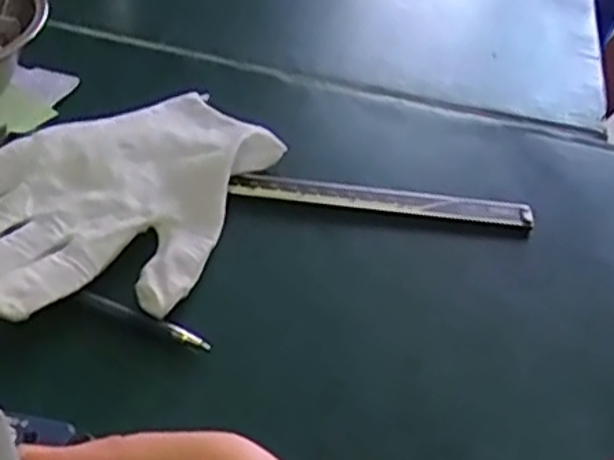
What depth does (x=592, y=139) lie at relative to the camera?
0.477 metres

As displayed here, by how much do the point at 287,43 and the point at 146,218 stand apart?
1.427 feet

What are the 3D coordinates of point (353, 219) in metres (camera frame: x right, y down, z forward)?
(0.023, -0.005, 0.408)

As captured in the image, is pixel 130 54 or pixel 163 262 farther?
pixel 130 54

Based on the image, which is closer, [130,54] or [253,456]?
[253,456]

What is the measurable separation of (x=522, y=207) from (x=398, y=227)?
6.4 cm

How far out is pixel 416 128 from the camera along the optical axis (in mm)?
471

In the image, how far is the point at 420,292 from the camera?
0.393m

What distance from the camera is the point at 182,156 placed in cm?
39.9

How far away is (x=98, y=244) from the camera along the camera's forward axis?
1.152 ft

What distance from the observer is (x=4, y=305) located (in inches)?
12.40

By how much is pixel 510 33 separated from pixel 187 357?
13.06 inches

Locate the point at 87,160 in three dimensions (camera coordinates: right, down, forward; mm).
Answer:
(-104, -33, 388)

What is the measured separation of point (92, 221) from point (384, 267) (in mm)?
138

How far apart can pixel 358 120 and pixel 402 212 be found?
9.1 cm

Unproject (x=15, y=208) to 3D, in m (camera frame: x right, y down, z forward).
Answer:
(-0.129, -0.009, 0.364)

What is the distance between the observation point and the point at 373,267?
396mm

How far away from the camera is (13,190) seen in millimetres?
370

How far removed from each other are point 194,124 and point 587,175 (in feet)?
0.683

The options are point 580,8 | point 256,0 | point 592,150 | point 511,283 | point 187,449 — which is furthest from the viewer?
point 256,0

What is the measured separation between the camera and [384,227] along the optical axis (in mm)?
406

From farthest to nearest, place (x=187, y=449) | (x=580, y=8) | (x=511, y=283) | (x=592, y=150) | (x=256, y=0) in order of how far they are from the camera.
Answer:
(x=256, y=0), (x=580, y=8), (x=592, y=150), (x=511, y=283), (x=187, y=449)

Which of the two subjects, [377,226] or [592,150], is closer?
[377,226]
